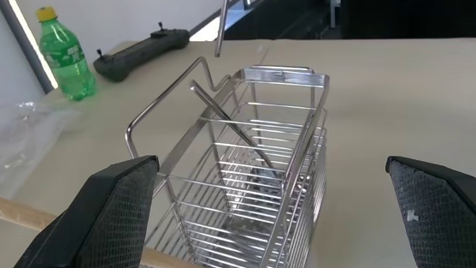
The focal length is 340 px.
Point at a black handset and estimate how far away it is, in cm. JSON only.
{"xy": [143, 50], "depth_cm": 71.9}
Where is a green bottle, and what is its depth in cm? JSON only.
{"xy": [65, 54], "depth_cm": 58.4}
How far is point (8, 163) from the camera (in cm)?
46.6
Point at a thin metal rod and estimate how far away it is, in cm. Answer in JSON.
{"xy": [216, 109], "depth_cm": 25.6}
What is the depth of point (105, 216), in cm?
6.7
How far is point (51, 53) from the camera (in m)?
0.58
